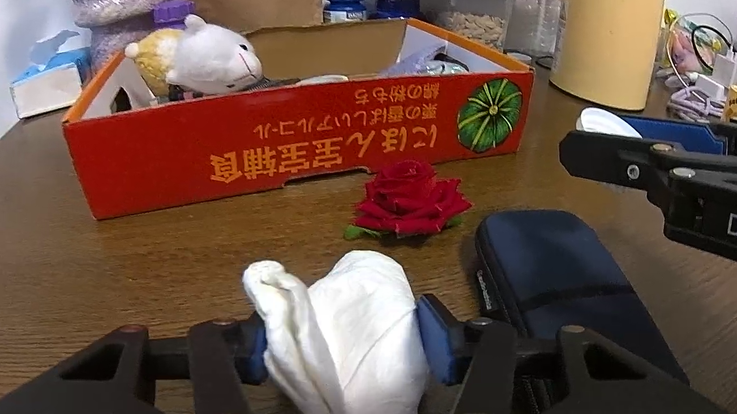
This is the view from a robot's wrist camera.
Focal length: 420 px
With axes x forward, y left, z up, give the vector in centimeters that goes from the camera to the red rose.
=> 21.6, -2.6, -0.1
